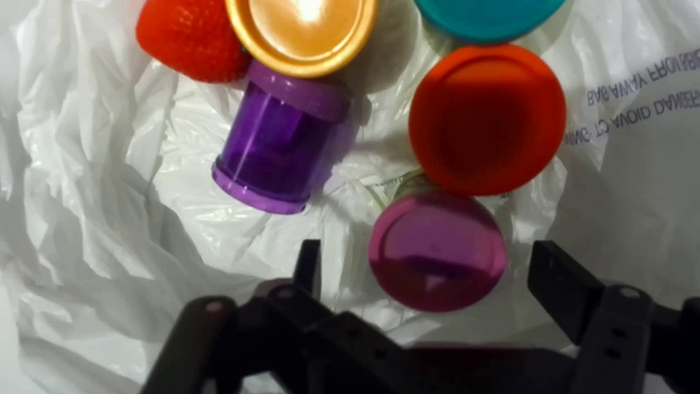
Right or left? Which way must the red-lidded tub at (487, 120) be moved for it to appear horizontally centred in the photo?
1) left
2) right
1
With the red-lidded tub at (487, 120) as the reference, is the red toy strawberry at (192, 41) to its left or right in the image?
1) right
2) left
2
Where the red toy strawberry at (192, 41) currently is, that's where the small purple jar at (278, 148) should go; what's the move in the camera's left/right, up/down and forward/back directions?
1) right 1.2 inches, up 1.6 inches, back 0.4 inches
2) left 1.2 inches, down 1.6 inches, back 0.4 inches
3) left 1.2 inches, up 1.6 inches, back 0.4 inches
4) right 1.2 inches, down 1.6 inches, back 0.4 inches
3
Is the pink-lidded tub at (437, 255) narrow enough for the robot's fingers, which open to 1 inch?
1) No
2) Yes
1
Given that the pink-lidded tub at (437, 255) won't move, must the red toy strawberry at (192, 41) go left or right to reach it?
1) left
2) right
2
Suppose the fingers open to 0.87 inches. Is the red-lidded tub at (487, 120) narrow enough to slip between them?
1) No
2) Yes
1
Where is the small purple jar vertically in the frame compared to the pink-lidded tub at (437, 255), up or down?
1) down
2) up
2
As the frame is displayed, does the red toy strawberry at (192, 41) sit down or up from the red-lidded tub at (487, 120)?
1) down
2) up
2
